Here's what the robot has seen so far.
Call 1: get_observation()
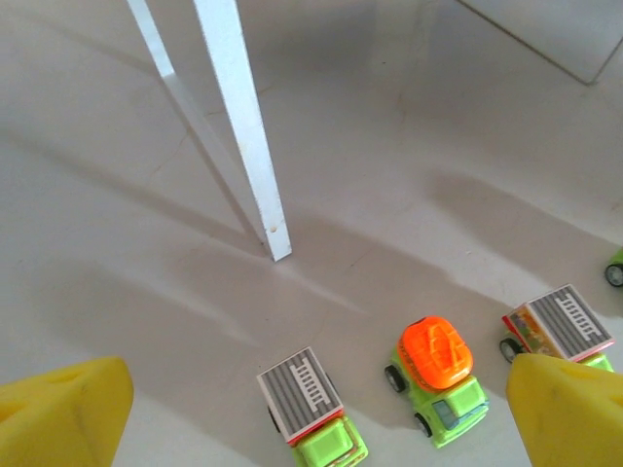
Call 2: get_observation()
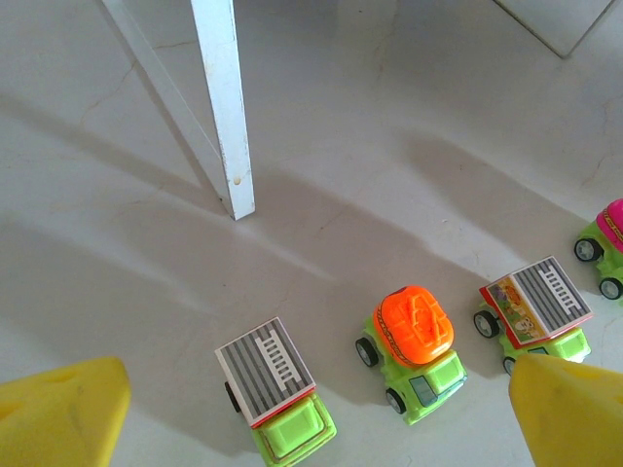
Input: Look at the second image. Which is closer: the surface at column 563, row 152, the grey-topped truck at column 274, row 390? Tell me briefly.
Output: The nearer one is the grey-topped truck at column 274, row 390.
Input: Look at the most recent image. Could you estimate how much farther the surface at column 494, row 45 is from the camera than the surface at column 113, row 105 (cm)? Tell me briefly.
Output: The surface at column 494, row 45 is farther by 6.5 cm.
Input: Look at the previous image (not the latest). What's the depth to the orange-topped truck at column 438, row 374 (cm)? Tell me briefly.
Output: Roughly 15.7 cm.
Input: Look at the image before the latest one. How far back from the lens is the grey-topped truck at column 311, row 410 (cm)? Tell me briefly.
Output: About 15.1 cm from the camera.
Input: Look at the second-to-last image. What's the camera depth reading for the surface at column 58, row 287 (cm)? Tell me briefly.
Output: Estimated at 22.3 cm.
